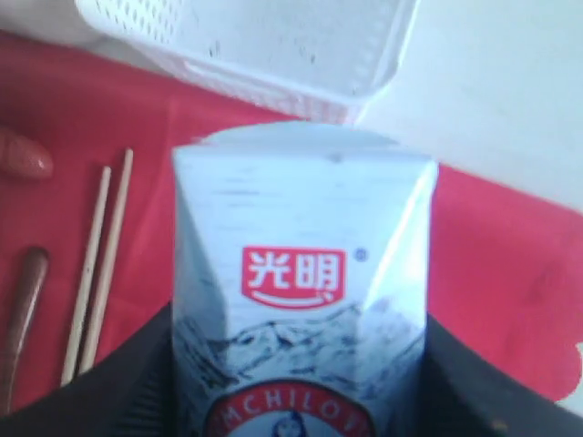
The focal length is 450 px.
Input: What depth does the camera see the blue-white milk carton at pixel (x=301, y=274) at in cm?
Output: 7.6 cm
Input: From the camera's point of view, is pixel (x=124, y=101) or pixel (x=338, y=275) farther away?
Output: pixel (x=124, y=101)
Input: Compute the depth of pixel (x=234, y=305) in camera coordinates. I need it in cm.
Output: 7.6 cm
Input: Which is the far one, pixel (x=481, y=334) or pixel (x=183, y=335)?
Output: pixel (x=481, y=334)
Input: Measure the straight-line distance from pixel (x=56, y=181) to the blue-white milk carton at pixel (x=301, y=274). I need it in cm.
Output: 25.9 cm
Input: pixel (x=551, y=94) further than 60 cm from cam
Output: no
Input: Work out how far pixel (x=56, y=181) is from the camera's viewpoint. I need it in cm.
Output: 28.6 cm
